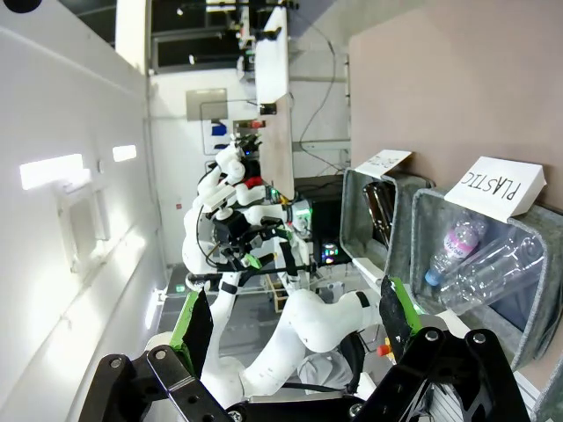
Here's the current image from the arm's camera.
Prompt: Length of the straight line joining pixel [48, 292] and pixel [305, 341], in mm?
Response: Roughly 1963 millimetres.

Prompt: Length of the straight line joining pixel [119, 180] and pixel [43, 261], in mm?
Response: Roughly 2003 millimetres.

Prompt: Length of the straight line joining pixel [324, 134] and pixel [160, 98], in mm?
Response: Roughly 3681 millimetres.

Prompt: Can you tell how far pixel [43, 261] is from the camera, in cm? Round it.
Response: Roughly 178 centimetres.

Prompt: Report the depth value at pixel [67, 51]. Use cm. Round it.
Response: Roughly 209 centimetres.

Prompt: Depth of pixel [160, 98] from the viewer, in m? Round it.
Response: Roughly 5.12 metres.

